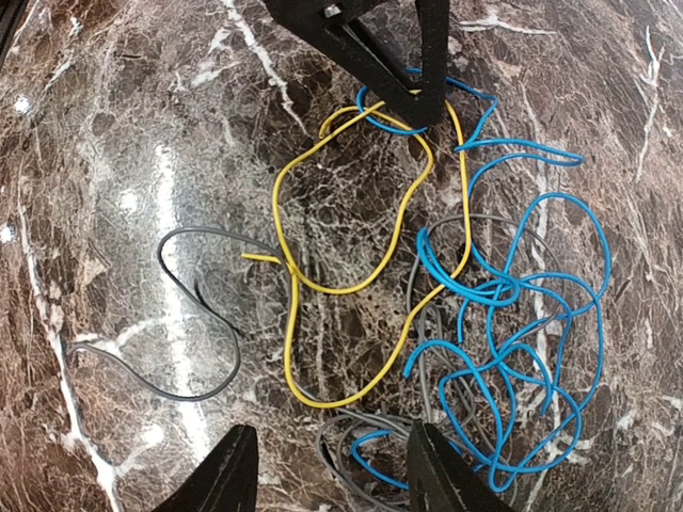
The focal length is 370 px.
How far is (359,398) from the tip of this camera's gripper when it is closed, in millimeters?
50

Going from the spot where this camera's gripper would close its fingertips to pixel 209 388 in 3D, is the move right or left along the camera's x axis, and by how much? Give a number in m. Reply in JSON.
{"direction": "left", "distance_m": 0.052}

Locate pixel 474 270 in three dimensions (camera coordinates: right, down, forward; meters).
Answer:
(0.062, 0.006, 0.150)

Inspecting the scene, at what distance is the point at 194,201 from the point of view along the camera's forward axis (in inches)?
6.27

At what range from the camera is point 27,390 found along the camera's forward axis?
14.4 centimetres

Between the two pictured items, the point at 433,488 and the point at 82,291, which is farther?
the point at 82,291

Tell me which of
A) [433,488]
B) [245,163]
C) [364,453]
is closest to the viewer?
[433,488]

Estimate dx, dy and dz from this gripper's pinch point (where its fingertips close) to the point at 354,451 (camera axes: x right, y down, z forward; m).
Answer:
(0.009, 0.028, 0.042)

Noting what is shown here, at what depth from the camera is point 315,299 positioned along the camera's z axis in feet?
0.491

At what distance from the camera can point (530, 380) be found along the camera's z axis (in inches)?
5.46

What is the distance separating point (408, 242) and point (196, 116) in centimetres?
12.1

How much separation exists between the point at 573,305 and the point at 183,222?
0.186 metres

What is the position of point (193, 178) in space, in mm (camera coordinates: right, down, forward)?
(-65, -37, 161)

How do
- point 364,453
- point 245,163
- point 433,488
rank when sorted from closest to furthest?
point 433,488 < point 364,453 < point 245,163

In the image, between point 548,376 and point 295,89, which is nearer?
point 548,376

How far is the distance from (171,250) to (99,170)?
6.7 centimetres

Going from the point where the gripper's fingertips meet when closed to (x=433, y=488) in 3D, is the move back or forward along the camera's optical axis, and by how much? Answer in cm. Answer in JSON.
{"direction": "back", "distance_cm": 2.4}

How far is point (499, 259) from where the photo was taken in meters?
0.150

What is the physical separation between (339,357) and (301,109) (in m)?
0.115

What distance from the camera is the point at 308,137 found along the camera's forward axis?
0.163m

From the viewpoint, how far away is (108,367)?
0.481 feet

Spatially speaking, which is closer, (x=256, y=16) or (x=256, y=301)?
(x=256, y=301)

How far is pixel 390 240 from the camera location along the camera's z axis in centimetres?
15.3

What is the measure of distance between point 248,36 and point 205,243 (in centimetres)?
12.0

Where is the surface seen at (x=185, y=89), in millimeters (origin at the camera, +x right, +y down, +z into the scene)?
(-78, -90, 172)

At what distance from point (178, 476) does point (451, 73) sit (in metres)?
0.239

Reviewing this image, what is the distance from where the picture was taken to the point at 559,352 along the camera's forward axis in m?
0.137
